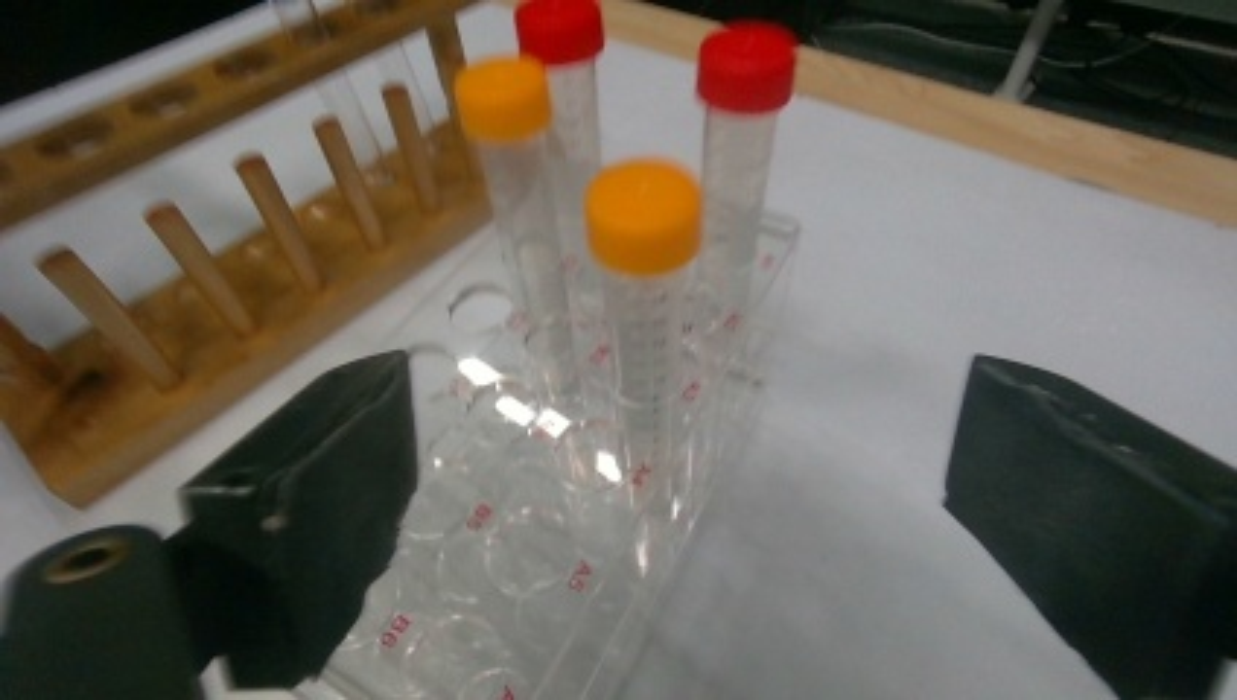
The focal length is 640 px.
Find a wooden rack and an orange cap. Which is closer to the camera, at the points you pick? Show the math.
Wooden rack: at (106, 398), depth: about 22.2 cm
Orange cap: at (643, 202), depth: about 10.8 cm
Comparison: 10.8 < 22.2
Closer: orange cap
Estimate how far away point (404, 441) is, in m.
0.081
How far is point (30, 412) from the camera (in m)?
0.219
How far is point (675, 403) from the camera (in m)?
0.143
